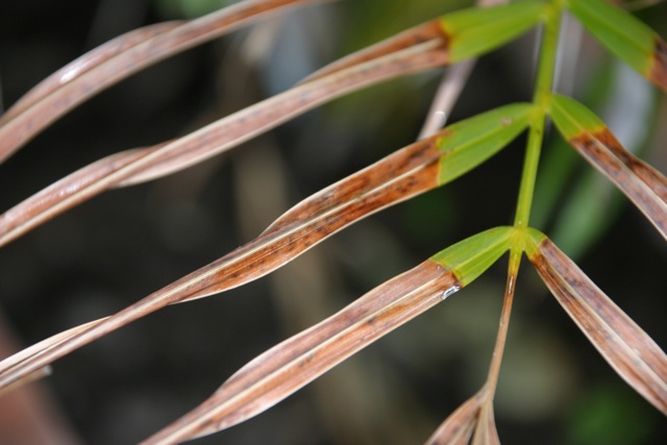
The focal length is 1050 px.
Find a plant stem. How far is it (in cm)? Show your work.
Position in the image: (503, 321)
Edges: (490, 397), (517, 248)
Span in pixels = √((517 − 490)² + (397 − 248)²) = 151 px
Actual span ≈ 4.3 cm
Depth = focal length × actual span / span in pixels = 1050 × 4.3 / 151 = 29.9 cm
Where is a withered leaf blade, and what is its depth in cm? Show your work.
Position in the image: (613, 159)
Edges: (552, 97), (666, 239)
Span in pixels = √((666 − 552)² + (239 − 97)²) = 182 px
Actual span ≈ 5.7 cm
Depth = focal length × actual span / span in pixels = 1050 × 5.7 / 182 = 32.9 cm
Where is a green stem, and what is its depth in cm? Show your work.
Position in the image: (539, 113)
Edges: (520, 227), (558, 0)
Span in pixels = √((558 − 520)² + (227 − 0)²) = 230 px
Actual span ≈ 8.0 cm
Depth = focal length × actual span / span in pixels = 1050 × 8.0 / 230 = 36.5 cm
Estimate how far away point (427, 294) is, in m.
0.305
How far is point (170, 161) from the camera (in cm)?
33.8
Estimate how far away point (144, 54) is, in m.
0.355
